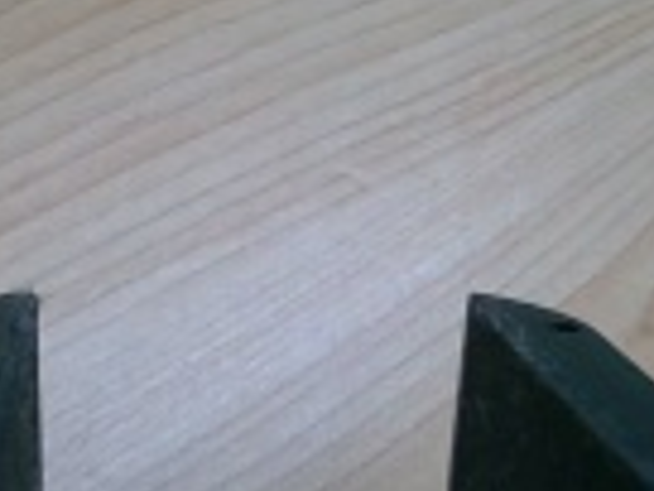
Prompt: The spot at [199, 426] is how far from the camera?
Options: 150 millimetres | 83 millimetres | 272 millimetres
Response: 150 millimetres

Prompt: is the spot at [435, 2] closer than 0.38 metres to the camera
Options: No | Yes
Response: Yes

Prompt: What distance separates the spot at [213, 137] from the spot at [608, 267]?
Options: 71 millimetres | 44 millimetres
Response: 71 millimetres

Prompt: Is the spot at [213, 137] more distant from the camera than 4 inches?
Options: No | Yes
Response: Yes

